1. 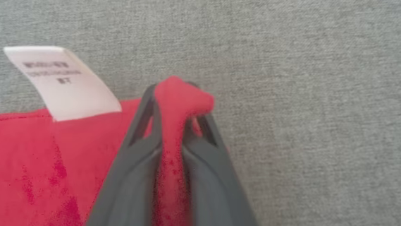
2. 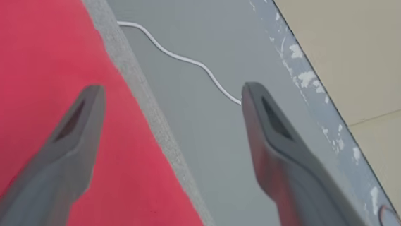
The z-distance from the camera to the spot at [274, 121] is 9.9 cm.
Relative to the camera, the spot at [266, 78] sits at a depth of 85.6 cm.
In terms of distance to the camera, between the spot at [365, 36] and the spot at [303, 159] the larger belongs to the spot at [365, 36].
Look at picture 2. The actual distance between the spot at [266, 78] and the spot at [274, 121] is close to 77.5 cm.
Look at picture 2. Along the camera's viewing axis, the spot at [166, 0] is 73.1 cm out.
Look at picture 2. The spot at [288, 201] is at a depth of 8.1 cm.
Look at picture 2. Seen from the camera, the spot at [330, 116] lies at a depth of 96.8 cm.
